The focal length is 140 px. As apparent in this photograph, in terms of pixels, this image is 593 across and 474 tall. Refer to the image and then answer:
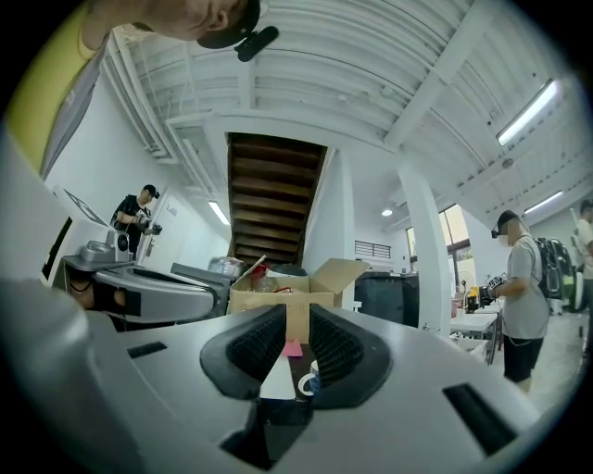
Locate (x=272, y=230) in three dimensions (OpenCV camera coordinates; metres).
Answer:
(-0.430, -0.109, 2.419)

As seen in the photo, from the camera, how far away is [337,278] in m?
0.817

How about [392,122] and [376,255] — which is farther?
[376,255]

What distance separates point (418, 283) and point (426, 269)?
0.282 metres

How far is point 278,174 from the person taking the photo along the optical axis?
5.916ft

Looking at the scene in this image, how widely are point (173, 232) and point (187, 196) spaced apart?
818mm

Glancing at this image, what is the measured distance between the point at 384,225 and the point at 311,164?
21.050 ft

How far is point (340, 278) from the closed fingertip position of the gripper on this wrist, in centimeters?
76.1

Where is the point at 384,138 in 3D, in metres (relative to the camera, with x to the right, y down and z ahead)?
(1.080, -1.225, 1.375)

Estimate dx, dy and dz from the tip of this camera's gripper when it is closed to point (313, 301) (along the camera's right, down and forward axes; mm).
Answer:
(86, 268, 544)

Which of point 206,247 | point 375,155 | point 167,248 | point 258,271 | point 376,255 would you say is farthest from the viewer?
point 376,255

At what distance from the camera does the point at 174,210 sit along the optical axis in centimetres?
219.4

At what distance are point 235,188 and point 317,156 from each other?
1237 mm

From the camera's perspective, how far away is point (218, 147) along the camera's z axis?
1.506m

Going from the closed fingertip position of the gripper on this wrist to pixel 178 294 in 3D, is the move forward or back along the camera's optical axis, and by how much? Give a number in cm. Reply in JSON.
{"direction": "back", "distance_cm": 2.1}

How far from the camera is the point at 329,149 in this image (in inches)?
68.78

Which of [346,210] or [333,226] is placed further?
[333,226]

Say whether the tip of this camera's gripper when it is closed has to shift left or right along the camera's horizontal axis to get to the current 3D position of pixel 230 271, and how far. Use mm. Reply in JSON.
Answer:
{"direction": "left", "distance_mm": 589}

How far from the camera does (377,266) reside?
6.382 m

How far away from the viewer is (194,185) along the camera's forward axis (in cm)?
232.3

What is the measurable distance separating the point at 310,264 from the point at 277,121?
1852 mm

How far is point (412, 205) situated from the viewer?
127.4 centimetres

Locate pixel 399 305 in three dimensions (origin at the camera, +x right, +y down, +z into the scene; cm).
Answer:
(94.9, 64.8, 105.2)

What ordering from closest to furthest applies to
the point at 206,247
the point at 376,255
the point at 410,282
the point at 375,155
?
the point at 410,282 → the point at 375,155 → the point at 206,247 → the point at 376,255

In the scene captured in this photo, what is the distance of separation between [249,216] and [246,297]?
1.739 m

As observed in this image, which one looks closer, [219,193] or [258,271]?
[258,271]

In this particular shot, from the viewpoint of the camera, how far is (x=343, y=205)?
46.81 inches
